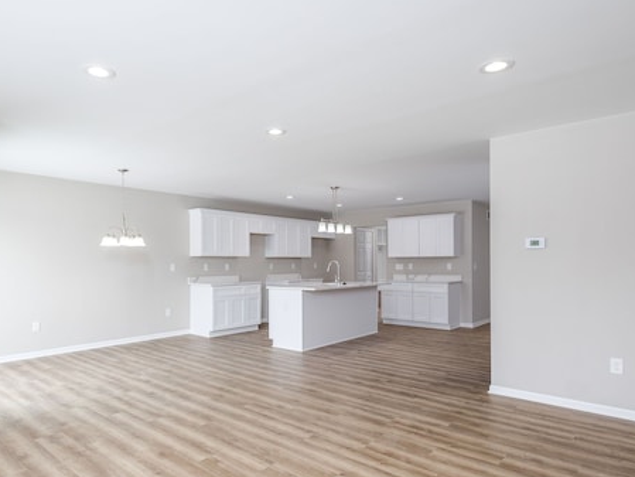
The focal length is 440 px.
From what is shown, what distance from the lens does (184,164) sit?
520 cm

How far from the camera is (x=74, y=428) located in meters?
3.13

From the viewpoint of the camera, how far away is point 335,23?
223 cm

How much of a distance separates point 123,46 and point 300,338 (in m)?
4.52

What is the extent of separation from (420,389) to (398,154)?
2.48 metres

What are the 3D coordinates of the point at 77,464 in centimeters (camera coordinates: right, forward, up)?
(-152, 255, -143)

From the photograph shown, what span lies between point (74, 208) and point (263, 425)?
449cm

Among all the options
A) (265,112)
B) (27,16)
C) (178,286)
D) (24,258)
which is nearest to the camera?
(27,16)

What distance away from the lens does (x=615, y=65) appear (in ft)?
9.33

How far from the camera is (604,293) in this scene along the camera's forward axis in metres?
3.78

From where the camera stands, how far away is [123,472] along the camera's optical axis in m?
2.48

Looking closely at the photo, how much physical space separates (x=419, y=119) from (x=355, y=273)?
736cm

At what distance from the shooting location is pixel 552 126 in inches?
158

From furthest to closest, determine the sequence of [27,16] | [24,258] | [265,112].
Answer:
[24,258] → [265,112] → [27,16]

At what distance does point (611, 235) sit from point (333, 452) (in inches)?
112

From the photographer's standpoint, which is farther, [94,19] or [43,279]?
[43,279]

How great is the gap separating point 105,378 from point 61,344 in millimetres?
1750

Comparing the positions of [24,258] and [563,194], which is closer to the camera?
[563,194]

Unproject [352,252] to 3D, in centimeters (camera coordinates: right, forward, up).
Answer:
(83, 1080, -37)

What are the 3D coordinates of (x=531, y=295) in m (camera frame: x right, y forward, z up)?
(1.91, 4.10, -0.52)

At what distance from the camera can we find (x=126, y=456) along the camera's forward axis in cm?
268

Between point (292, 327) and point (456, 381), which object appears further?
point (292, 327)

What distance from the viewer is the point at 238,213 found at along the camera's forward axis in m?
8.11
